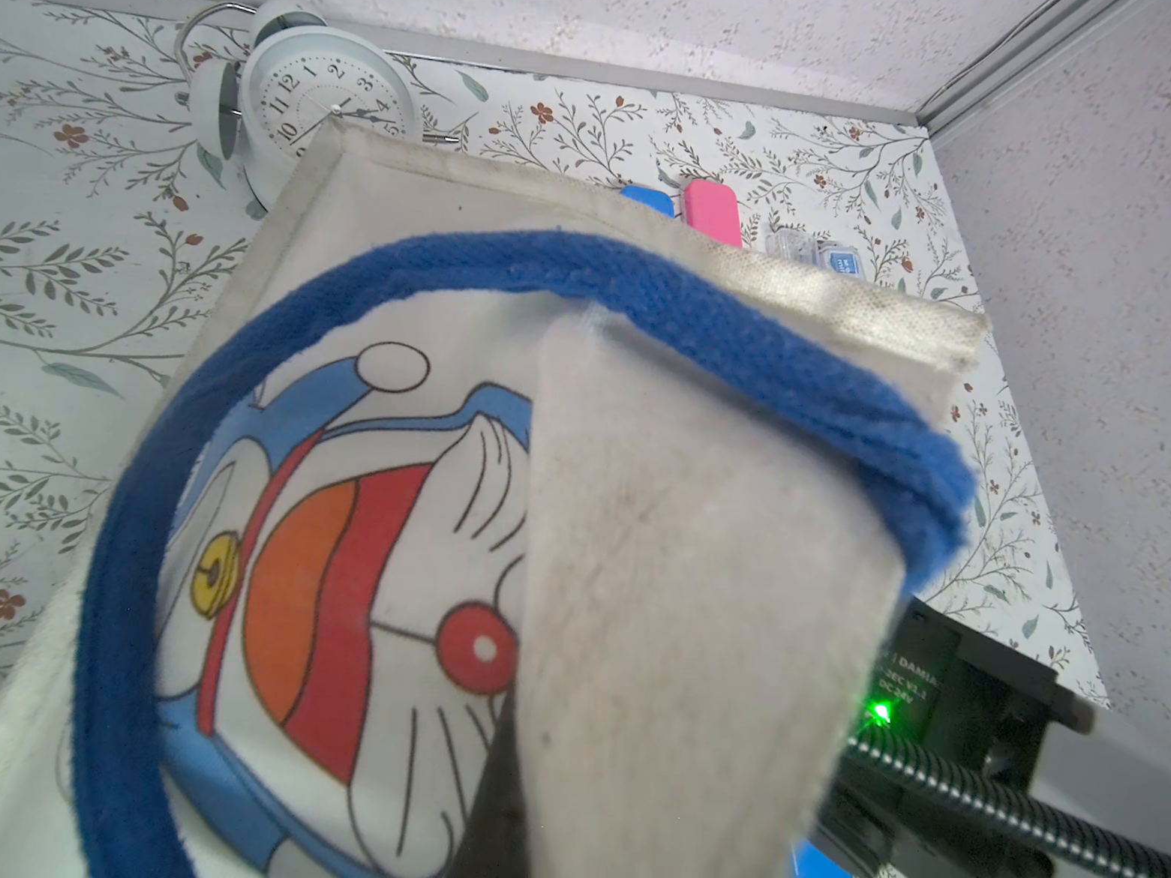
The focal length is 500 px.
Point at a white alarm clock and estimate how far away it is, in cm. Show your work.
Location: (316, 73)
Endpoints: (195, 127), (374, 46)
Apparent size = √((374 − 195)² + (127 − 46)²) = 196 px
True size ≈ 11.5 cm
Distance = focal length × true size ÷ apparent size = 500 × 11.5 ÷ 196 = 29.3 cm
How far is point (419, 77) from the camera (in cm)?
37.6
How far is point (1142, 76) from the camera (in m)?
0.483
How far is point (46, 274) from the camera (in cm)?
27.5
